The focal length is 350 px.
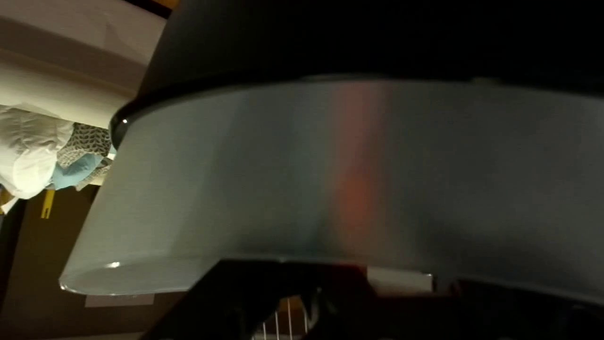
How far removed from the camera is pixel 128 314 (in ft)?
15.82

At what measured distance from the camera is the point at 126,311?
4.80 meters

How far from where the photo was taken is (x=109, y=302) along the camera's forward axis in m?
4.64
